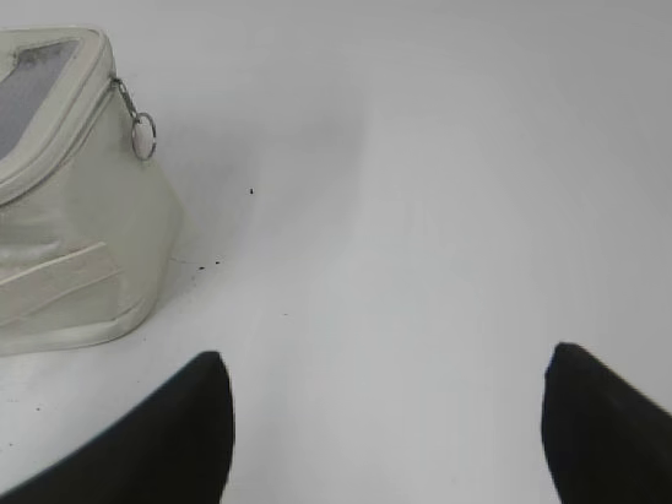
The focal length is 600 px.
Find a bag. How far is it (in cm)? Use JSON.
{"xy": [61, 209], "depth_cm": 30.7}
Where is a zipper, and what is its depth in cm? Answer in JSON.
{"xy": [74, 140], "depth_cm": 31.3}
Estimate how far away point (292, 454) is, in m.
0.335
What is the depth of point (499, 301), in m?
0.385
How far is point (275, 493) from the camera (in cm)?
32.4
